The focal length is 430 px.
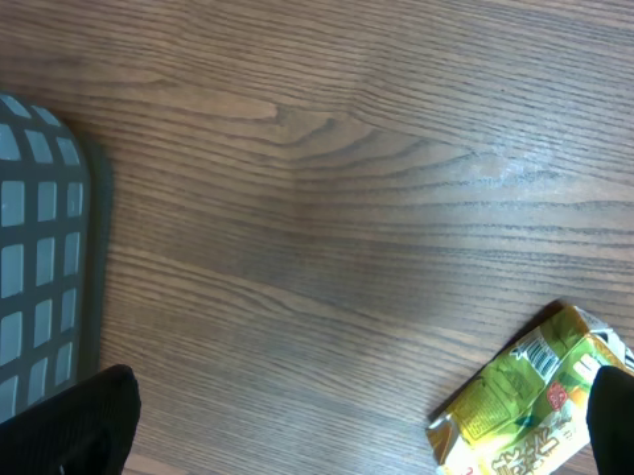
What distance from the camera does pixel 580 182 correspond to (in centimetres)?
26.1

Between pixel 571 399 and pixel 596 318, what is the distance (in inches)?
2.33

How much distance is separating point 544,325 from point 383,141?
160 mm

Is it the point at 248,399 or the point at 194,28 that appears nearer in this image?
the point at 194,28

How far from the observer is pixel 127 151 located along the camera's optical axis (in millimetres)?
319

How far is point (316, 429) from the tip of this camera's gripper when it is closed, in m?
0.245

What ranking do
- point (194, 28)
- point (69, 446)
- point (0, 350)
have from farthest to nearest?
point (194, 28)
point (0, 350)
point (69, 446)

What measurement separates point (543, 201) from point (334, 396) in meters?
0.198

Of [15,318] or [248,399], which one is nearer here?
[15,318]

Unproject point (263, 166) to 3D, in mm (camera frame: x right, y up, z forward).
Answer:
(-36, 49, 301)

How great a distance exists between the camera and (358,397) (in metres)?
0.306

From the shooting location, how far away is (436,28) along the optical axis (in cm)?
26.9

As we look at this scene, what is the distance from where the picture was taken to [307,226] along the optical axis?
30.0 centimetres

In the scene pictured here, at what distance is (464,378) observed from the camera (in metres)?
0.290

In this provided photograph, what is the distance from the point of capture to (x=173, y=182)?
12.41 inches

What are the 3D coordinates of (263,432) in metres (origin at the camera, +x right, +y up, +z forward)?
(-0.039, -0.146, 0.324)

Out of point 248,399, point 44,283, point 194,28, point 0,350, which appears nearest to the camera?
point 0,350

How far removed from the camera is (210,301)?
320 millimetres

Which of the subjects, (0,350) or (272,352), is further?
(272,352)

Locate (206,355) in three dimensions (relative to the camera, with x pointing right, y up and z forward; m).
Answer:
(-0.081, -0.088, 0.325)

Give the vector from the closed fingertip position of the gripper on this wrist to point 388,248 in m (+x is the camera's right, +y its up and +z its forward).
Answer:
(0.042, 0.026, 0.195)

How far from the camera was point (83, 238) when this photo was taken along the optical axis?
0.947 ft

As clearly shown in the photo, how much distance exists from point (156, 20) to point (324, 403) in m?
0.294

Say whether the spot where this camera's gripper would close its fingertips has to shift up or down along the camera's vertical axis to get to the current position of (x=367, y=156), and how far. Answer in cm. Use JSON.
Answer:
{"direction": "up", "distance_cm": 8.8}

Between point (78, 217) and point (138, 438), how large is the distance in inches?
7.18

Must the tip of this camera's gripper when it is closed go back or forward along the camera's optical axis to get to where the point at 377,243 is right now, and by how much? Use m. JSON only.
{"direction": "forward", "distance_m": 0.196}

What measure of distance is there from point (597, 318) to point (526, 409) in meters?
0.082
